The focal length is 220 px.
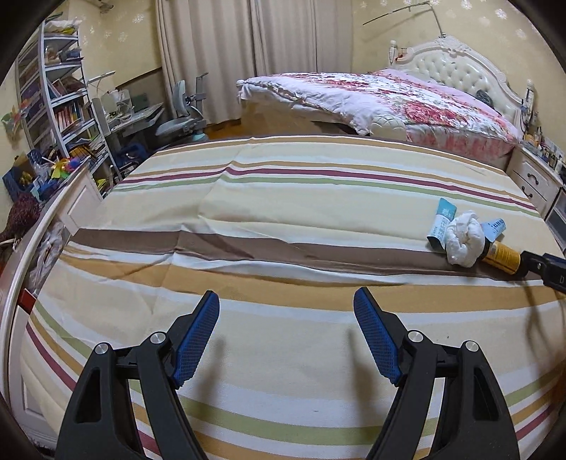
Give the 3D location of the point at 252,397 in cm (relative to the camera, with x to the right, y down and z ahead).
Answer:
(-1.9, 9.1, 9.8)

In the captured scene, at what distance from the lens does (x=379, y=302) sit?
5.28 inches

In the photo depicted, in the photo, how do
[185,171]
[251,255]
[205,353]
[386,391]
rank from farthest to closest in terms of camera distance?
[185,171] > [251,255] > [205,353] > [386,391]

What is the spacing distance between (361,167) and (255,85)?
1.429 meters

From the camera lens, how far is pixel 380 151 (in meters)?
0.291

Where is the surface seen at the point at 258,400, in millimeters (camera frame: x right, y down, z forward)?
(-16, 92, 97)

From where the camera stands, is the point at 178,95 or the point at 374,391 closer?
the point at 374,391

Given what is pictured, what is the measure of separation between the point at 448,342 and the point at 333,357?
3.26 inches

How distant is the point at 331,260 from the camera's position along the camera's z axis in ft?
0.531

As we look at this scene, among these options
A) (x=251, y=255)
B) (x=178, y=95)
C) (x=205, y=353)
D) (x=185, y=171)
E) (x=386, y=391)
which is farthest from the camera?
(x=178, y=95)

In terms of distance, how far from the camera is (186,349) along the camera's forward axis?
0.069 meters

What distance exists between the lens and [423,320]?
119 millimetres

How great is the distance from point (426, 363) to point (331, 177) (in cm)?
22.2

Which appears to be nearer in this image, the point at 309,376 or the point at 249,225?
the point at 309,376

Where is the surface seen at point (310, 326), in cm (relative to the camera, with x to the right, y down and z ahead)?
(1.5, 5.6, 12.8)

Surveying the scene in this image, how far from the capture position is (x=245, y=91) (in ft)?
4.724

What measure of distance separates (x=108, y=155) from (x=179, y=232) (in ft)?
5.944

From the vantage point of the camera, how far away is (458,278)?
0.444 ft

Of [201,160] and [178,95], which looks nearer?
[201,160]

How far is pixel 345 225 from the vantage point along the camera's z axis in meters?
0.187

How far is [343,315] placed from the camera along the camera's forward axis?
13.0cm

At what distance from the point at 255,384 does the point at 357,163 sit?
268mm

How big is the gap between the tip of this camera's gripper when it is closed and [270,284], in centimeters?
2.3

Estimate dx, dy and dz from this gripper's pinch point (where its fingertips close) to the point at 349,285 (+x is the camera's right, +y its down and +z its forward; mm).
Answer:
(45, -2, 15)

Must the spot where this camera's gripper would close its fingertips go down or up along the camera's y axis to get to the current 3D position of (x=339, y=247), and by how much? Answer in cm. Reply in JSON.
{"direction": "up", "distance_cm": 2.7}

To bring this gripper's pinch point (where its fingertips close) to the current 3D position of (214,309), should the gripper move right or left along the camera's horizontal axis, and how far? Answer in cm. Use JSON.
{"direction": "left", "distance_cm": 3.7}

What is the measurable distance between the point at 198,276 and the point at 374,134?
0.477 m
